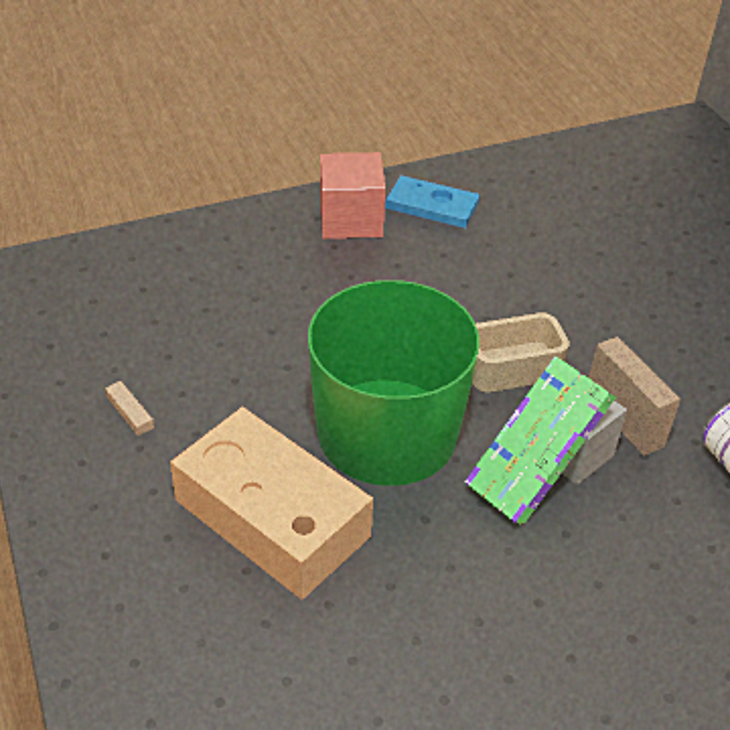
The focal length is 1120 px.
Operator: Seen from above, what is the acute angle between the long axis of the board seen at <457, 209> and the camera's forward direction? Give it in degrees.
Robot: 71
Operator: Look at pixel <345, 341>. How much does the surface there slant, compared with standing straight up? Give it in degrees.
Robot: 4
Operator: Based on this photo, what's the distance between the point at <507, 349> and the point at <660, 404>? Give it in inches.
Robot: 6
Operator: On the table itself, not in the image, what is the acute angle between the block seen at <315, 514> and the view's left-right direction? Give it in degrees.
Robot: 41
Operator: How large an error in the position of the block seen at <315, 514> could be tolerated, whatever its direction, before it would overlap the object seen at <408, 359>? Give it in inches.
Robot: 1
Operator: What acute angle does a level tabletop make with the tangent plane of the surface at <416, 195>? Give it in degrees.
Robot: 1
